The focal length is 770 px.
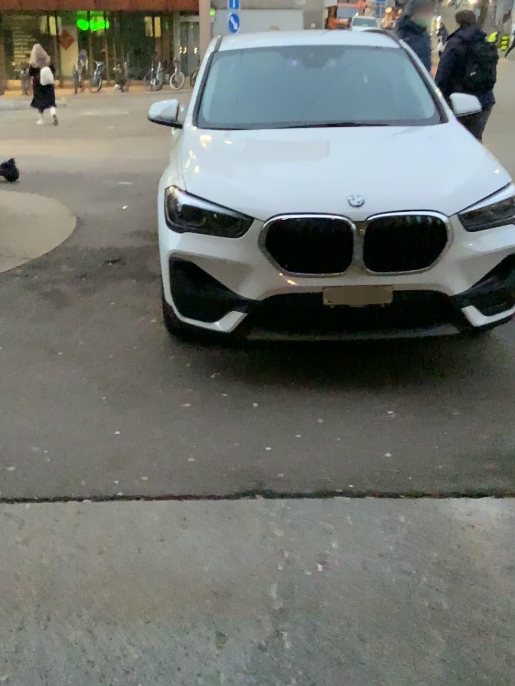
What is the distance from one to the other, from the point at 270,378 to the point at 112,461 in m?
0.97

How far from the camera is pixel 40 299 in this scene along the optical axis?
4633mm

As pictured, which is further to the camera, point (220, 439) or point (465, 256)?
point (465, 256)

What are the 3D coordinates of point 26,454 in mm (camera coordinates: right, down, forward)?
(-874, 420, 2903)

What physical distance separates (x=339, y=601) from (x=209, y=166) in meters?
2.22

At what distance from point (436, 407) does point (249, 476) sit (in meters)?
0.98

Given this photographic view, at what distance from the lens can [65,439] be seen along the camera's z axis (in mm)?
3014

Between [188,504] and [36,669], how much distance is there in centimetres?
82

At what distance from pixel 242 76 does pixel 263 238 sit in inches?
65.6

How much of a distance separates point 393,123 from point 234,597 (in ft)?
9.93

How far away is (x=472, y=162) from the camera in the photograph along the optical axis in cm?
368

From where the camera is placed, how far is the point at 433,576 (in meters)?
2.26

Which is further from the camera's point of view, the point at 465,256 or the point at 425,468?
the point at 465,256

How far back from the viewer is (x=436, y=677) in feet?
6.23

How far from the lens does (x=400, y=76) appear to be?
4.69 metres

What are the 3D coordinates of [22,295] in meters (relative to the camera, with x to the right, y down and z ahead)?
(-1.45, -0.29, 4.69)

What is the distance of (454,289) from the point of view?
11.1 ft

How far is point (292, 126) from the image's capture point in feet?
14.1

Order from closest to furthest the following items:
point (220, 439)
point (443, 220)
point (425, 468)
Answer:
point (425, 468) < point (220, 439) < point (443, 220)

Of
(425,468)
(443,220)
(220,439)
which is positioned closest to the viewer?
(425,468)

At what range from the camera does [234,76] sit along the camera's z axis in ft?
15.2

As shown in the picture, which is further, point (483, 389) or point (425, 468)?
point (483, 389)

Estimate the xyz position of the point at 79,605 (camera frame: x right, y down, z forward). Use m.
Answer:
(-0.49, 0.72, 2.13)
